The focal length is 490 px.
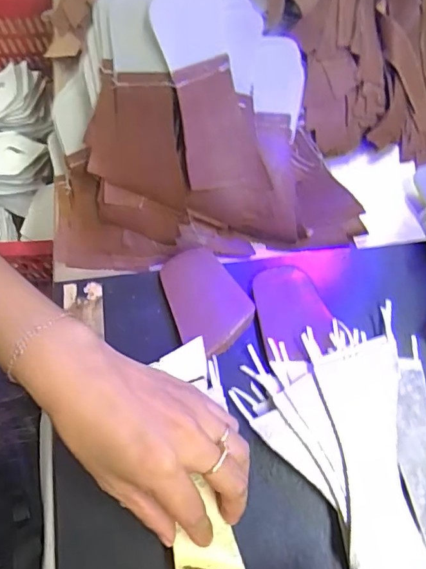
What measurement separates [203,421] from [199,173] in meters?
0.195

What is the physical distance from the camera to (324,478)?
0.317 metres

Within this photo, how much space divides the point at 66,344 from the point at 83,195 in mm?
176

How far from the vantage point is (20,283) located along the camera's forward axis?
1.045 ft

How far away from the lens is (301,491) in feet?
1.098

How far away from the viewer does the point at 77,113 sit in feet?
1.418

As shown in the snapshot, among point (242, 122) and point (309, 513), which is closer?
point (309, 513)

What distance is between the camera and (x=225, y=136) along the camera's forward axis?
0.381 m

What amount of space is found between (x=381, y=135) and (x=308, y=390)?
233 mm

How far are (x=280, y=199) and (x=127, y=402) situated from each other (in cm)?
20.8

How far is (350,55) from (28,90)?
60.4cm

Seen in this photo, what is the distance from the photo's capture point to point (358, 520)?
30.3 cm

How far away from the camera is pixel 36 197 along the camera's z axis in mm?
797

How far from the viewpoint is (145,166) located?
38.9cm

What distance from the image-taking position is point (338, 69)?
1.408ft

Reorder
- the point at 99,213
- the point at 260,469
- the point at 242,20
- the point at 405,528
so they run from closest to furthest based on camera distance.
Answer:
the point at 405,528 → the point at 260,469 → the point at 242,20 → the point at 99,213

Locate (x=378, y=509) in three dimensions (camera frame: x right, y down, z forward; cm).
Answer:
(10.7, 14.5, 30.7)

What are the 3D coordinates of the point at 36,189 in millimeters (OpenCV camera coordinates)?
(-274, -147, 791)

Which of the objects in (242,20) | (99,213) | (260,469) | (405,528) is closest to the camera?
(405,528)

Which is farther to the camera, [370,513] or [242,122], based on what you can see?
[242,122]

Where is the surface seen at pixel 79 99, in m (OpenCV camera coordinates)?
(-0.109, -0.151, 0.421)

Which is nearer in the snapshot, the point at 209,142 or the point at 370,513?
the point at 370,513

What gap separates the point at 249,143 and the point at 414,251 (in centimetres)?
15.4
